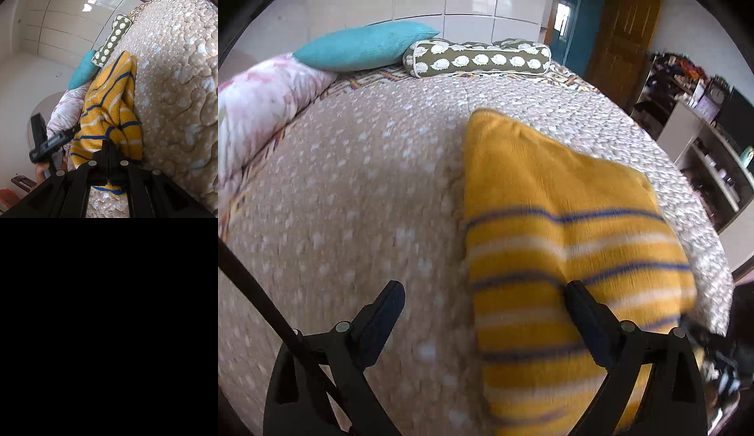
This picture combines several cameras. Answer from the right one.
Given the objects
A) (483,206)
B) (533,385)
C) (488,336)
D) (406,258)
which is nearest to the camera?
(533,385)

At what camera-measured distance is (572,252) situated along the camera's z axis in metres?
0.114

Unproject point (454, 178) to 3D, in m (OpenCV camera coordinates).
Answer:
(-0.029, -0.046, 0.202)

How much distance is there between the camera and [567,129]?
29.0cm

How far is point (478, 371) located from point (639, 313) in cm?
10.8

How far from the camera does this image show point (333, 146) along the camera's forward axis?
0.226 metres

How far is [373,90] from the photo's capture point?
1.131 feet

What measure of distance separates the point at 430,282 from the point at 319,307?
10.0cm

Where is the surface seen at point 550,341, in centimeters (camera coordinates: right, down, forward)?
(3.3, 5.8, 8.7)

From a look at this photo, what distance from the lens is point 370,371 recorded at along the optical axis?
98 mm

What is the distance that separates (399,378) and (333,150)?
0.937ft

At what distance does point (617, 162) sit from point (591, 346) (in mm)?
290

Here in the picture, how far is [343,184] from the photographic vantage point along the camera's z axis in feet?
0.612

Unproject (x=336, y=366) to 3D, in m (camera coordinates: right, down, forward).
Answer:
(-0.045, 0.043, 0.039)

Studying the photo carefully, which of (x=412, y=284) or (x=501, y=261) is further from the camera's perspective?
(x=412, y=284)

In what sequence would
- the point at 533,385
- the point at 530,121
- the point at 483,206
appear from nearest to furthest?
1. the point at 533,385
2. the point at 483,206
3. the point at 530,121

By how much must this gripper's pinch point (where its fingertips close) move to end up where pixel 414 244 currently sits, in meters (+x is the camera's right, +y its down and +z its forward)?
(-0.055, -0.019, 0.027)

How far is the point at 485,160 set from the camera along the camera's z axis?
0.143 m

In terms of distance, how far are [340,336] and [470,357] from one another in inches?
3.46

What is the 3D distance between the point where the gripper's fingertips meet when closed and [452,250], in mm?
40

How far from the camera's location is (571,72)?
62.9cm

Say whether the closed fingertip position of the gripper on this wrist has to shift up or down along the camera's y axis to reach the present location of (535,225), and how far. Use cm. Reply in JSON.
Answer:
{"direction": "up", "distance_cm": 3.4}

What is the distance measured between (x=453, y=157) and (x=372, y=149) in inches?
4.44

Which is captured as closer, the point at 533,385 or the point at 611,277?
the point at 533,385

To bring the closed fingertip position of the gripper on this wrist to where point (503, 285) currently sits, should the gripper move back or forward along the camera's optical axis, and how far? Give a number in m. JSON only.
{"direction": "back", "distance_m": 0.024}

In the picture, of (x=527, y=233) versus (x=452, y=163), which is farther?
(x=452, y=163)

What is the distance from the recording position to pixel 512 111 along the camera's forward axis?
298mm
